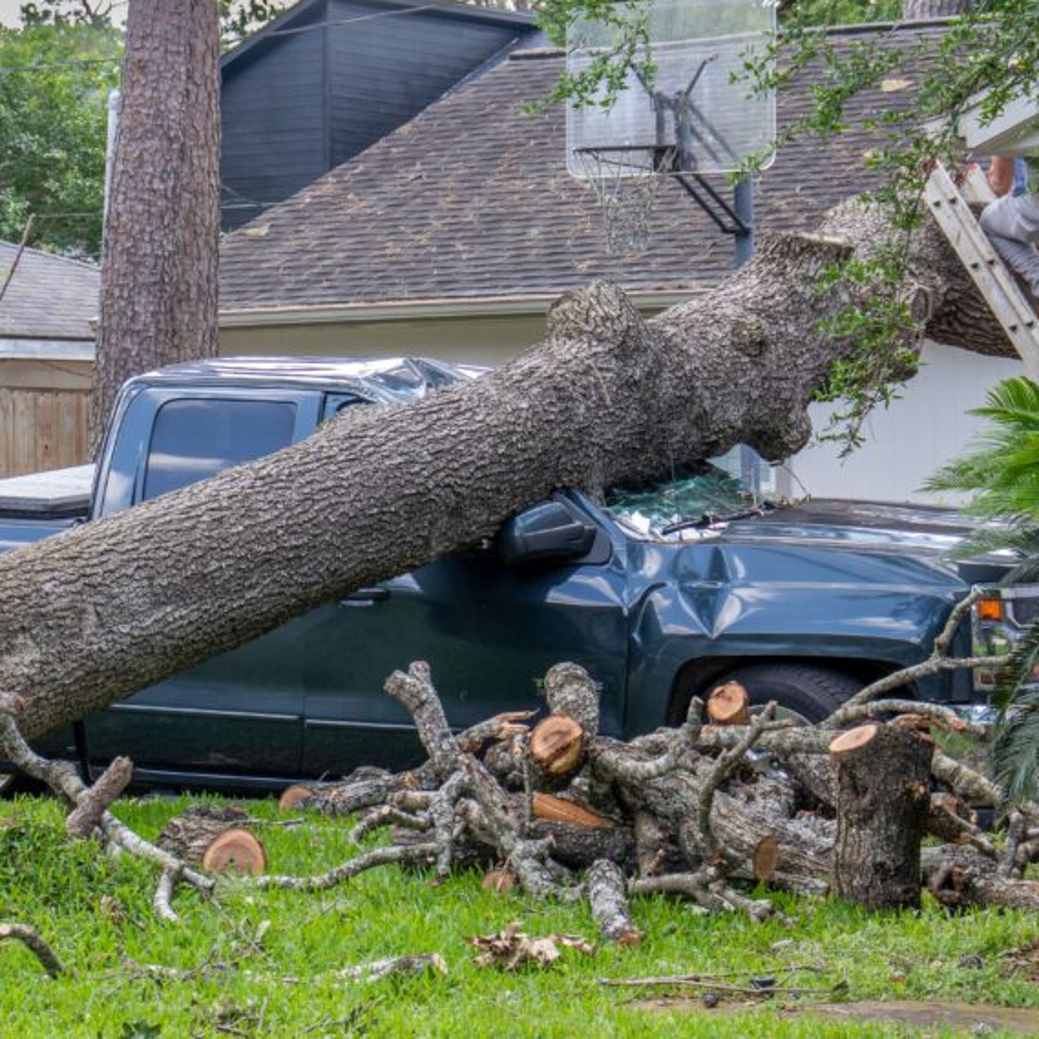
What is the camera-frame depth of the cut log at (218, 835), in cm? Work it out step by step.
Edges: (156, 841), (264, 846)
Actual span across the view: about 39.4 cm
Span in the image = sqrt((264 - 156)^2 + (846 - 841)^2) = 108 px
Focal length: about 4100 px
Distance = focal length * actual span / span in the image = 4100 * 39.4 / 108 = 1495.7 cm
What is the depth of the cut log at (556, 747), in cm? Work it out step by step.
Edges: (556, 714), (556, 779)
Actual span across the view: about 22.2 cm
Span in the image = 779 - 714 = 65 px
Distance = focal length * actual span / span in the image = 4100 * 22.2 / 65 = 1400.3 cm
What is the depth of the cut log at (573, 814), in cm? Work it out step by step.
Edges: (532, 803), (614, 822)
Actual span across the view: about 29.4 cm
Span in the image = sqrt((614 - 532)^2 + (822 - 803)^2) = 84 px
Distance = focal length * actual span / span in the image = 4100 * 29.4 / 84 = 1435.0 cm
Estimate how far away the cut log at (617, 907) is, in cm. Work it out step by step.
Edges: (599, 859), (626, 946)
Actual span across the view: about 28.5 cm
Span in the image = sqrt((626 - 599)^2 + (946 - 859)^2) = 91 px
Distance = focal length * actual span / span in the image = 4100 * 28.5 / 91 = 1284.1 cm
